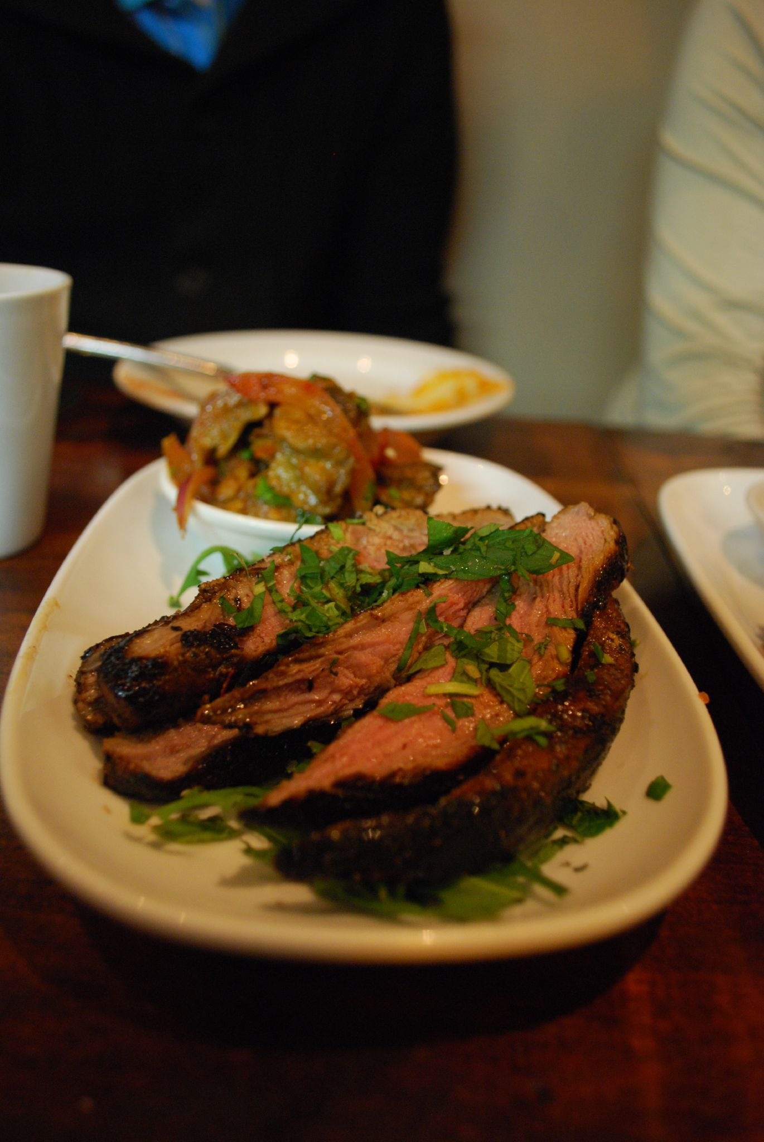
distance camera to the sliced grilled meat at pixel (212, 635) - 22.1 cm
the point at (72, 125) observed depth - 63.0 cm
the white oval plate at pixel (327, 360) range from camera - 48.6 cm
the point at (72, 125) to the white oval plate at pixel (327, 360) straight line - 32.6 cm
